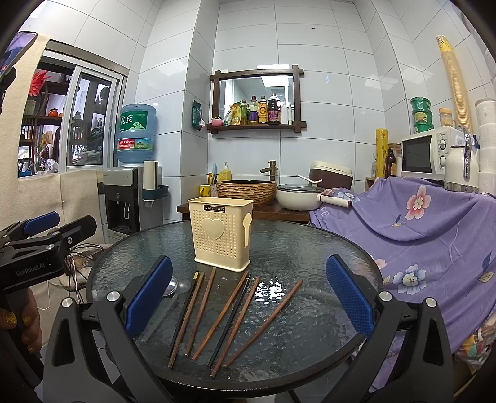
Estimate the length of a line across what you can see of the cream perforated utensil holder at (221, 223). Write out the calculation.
Actual size ≈ 16.9 cm
Opposite edges: (216, 266), (221, 197)
Size in the image = √((221 - 216)² + (266 - 197)²) = 69 px
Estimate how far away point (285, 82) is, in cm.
130.6
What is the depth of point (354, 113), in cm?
121.5
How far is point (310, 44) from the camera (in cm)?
117.6
